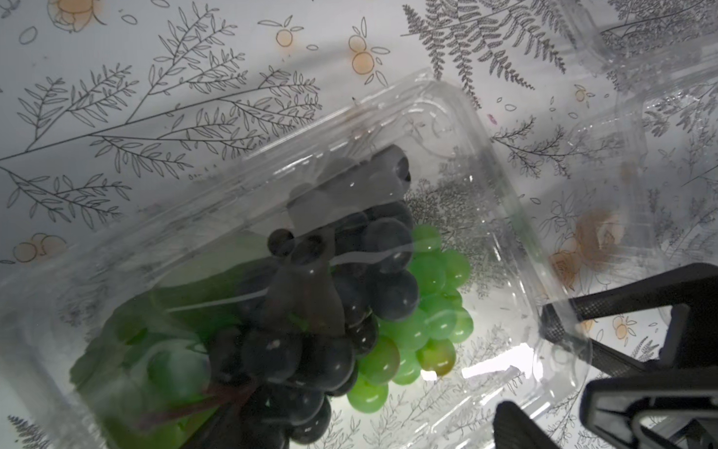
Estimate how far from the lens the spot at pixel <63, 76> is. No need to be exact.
15 centimetres
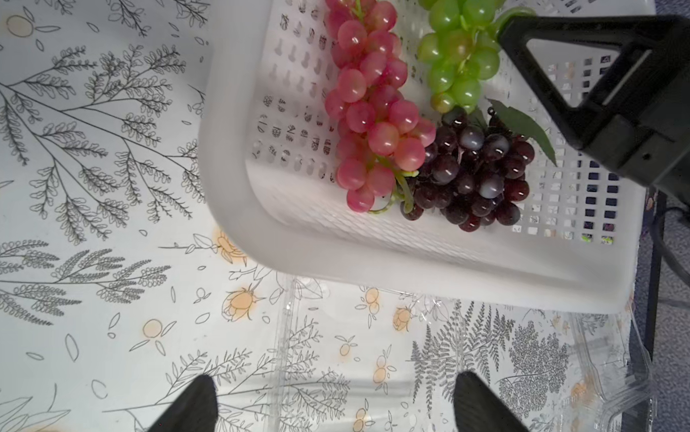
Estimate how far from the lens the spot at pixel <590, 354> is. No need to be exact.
50 centimetres
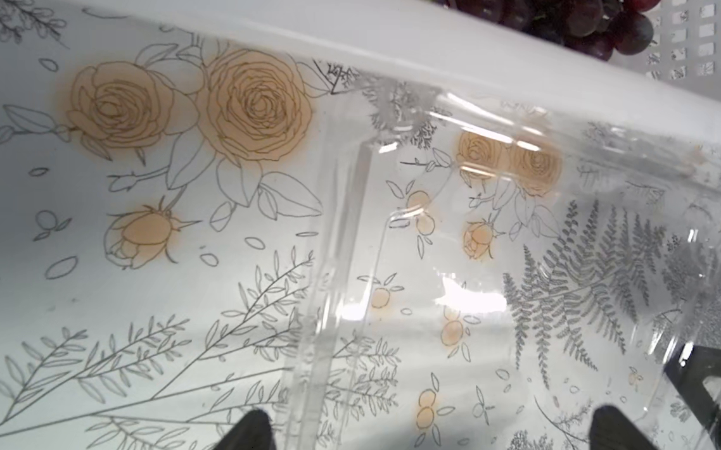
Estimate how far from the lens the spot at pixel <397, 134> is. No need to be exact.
19 centimetres
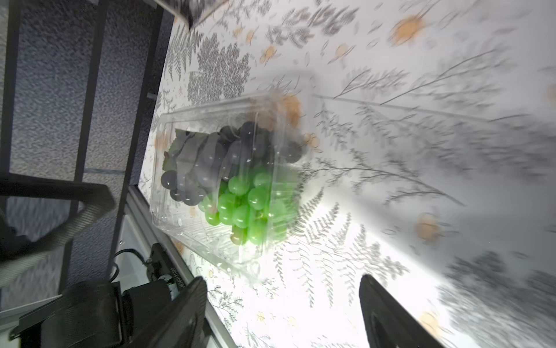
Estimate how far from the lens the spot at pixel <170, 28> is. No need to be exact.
42 centimetres
